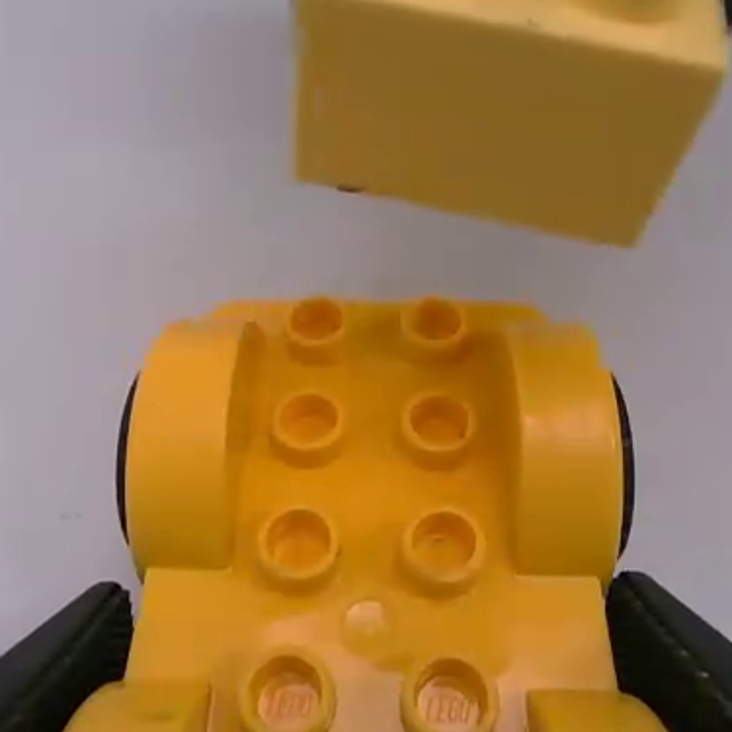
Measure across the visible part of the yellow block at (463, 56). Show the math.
Real span: about 3.3 cm
Edges: (299, 56), (727, 56)
Span in the image = 727 - 299 = 428 px
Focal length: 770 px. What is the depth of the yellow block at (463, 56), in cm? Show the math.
Distance = focal length * real span / span in the image = 770 * 3.3 / 428 = 5.9 cm
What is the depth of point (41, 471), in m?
0.117
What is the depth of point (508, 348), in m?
0.094
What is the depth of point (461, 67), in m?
0.060
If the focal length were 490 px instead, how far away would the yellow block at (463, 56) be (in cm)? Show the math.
Distance = focal length * real span / span in the image = 490 * 3.3 / 428 = 3.8 cm
